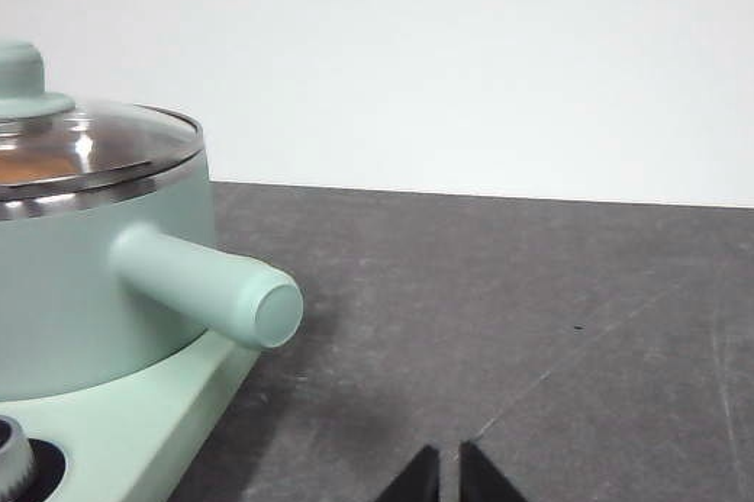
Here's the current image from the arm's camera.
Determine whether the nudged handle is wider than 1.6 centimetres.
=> Yep
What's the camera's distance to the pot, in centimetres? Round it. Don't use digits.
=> Twenty-seven centimetres
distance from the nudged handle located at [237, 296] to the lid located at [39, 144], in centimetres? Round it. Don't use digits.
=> Twelve centimetres
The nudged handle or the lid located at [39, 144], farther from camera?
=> The lid
